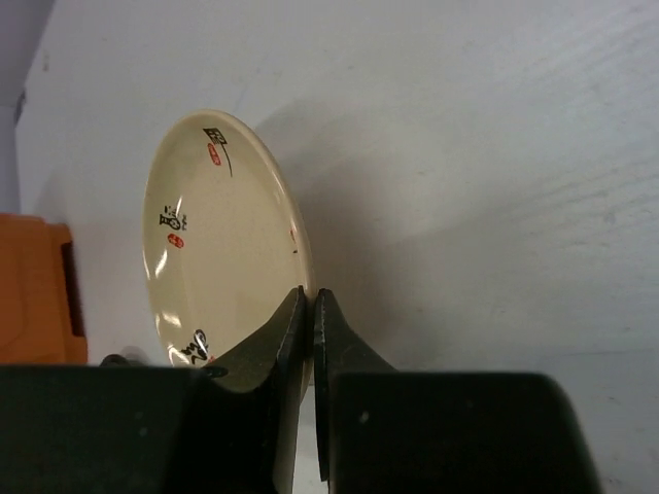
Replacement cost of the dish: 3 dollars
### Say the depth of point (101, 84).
41.4 centimeters

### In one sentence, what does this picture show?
It shows a black gripper pinching the edge of a cream plate with black and red markings over a pale surface.

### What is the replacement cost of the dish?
3 dollars

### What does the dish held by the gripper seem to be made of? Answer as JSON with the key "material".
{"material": "glazed ceramic or plastic"}

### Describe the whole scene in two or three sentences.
A black two-fingered gripper is holding a cream-colored plate by its rim, tilted up on its side above a pale, whitish surface. The plate has small black and red markings near its edge. An orange object is partly visible at the left side of the photo.

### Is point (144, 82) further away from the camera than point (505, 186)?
Yes

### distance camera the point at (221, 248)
20.0 centimeters

